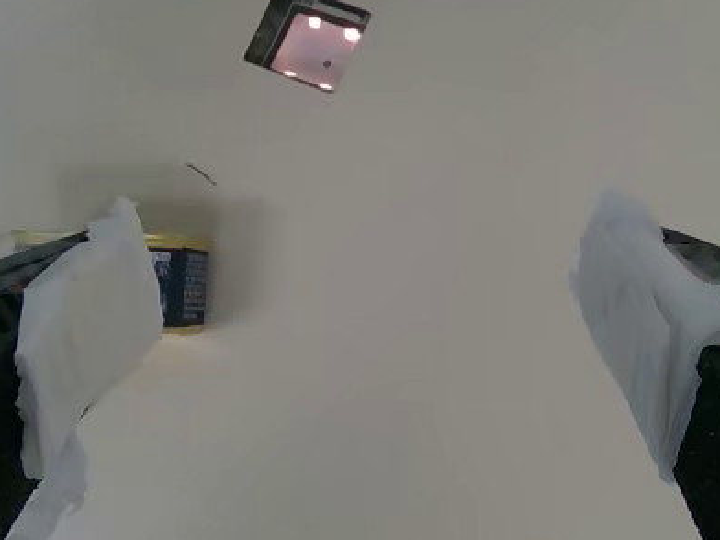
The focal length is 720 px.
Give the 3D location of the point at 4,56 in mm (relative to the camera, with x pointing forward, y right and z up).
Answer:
(469, -226, 137)

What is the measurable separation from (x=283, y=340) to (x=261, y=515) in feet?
0.304

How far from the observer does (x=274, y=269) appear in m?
0.402

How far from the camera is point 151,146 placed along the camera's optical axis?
43.2cm

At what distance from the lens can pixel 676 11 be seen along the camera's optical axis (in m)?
0.356

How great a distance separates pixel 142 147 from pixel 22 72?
10.3cm

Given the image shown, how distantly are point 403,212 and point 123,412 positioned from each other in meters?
0.194

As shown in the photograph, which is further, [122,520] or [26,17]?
[26,17]

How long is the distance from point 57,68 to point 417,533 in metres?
0.349

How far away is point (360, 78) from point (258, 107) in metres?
0.062

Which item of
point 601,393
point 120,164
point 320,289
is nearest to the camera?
point 601,393

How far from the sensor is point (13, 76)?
46.5cm

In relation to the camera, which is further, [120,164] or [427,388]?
[120,164]

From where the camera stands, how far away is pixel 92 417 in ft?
1.387

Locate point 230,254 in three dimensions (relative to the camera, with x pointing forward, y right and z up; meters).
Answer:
(0.411, -0.072, 0.009)

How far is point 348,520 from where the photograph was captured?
0.376m

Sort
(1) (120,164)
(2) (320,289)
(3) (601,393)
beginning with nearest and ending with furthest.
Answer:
(3) (601,393) < (2) (320,289) < (1) (120,164)

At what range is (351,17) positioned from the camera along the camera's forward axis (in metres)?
0.406

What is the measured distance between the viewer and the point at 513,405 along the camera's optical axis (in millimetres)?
359

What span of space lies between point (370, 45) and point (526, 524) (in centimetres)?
26.6

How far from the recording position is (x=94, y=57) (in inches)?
17.73

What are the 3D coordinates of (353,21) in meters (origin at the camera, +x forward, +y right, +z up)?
(0.405, -0.003, 0.141)
